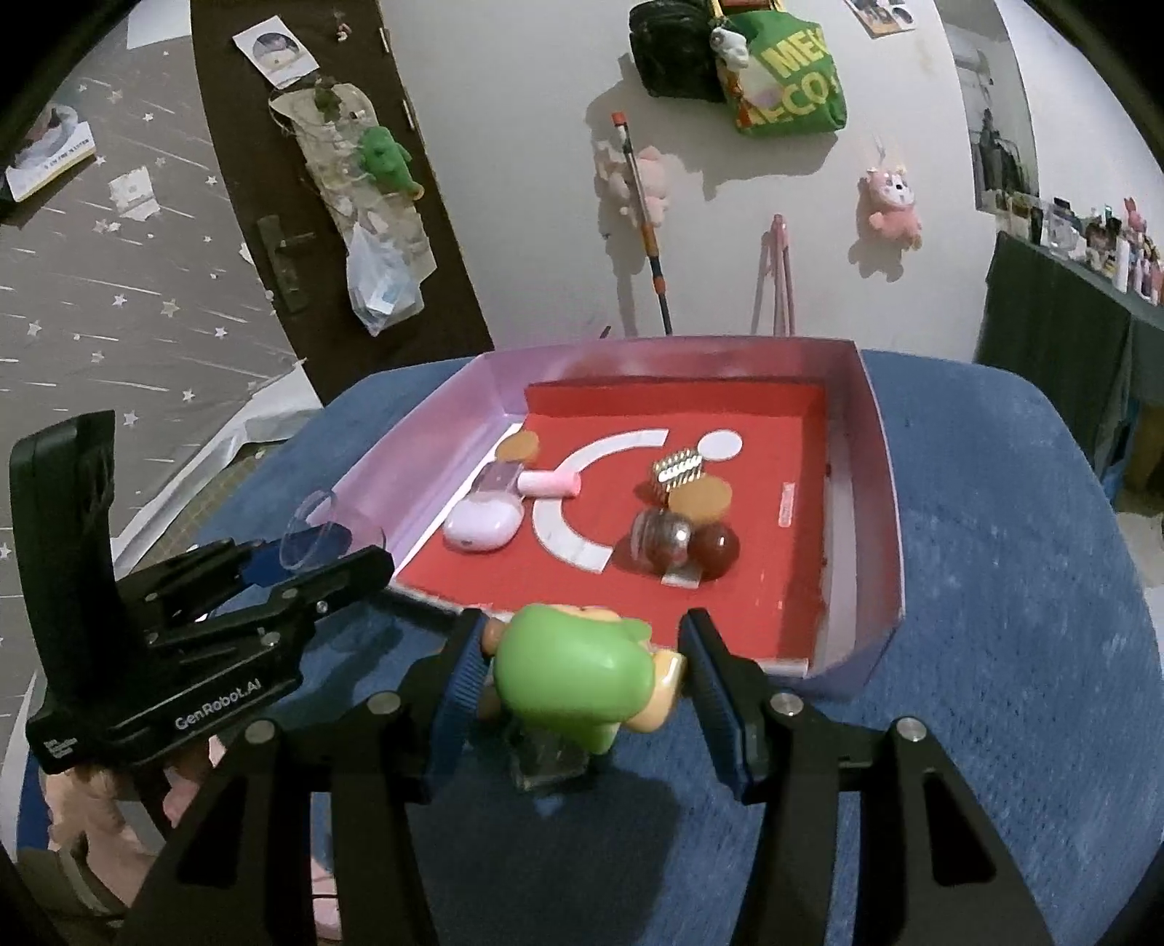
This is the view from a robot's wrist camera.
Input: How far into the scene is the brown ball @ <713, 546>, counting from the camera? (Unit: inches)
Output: 8.5 in
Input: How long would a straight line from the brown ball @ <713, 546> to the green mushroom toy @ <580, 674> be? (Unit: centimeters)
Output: 14.1 cm
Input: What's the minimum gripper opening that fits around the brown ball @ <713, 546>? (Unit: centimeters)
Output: 2.4 cm
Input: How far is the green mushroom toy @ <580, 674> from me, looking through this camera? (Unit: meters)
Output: 0.092 m
